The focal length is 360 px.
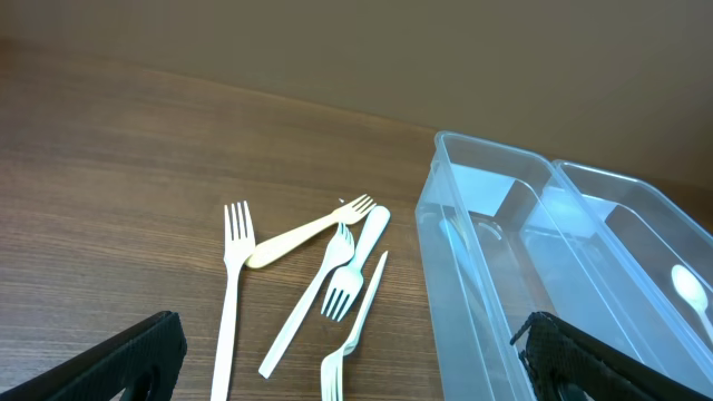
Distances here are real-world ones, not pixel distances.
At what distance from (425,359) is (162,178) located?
0.989ft

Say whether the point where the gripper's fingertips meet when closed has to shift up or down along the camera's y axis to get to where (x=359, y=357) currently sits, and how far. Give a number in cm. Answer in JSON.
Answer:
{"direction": "down", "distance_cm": 8.1}

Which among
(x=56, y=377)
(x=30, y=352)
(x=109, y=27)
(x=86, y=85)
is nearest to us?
(x=56, y=377)

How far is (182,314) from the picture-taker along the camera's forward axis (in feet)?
0.841

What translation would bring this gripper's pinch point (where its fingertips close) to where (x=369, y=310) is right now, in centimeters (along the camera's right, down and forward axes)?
(1.1, 5.7, 20.5)

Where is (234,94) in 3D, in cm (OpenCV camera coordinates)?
(-18.9, -16.6, 55.7)

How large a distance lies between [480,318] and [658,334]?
0.145 m

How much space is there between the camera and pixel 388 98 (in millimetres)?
603

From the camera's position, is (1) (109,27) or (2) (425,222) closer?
(2) (425,222)

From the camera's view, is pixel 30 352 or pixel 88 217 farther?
pixel 88 217

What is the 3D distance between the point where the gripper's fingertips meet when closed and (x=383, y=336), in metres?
0.203

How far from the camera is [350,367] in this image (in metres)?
0.258

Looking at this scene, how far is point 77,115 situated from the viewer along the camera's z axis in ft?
1.363

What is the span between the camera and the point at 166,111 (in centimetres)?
46.7

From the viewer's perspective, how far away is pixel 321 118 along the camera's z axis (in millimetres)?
563

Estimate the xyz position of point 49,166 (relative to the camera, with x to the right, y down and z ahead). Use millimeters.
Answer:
(-292, -33, 340)

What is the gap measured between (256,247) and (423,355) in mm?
163

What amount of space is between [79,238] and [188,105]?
26.5cm

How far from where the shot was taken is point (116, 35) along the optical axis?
20.86 inches

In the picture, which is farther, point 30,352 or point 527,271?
point 527,271

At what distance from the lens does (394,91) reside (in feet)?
1.955

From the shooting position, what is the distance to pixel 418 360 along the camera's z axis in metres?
0.275

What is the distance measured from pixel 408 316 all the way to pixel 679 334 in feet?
0.609

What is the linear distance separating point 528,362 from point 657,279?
0.423 metres

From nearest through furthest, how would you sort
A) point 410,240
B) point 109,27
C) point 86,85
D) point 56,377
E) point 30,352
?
1. point 56,377
2. point 30,352
3. point 410,240
4. point 86,85
5. point 109,27

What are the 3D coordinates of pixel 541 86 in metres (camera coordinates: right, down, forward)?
(0.307, -0.191, 0.595)

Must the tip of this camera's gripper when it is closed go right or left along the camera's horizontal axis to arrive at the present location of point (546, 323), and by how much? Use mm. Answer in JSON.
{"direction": "right", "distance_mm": 46}
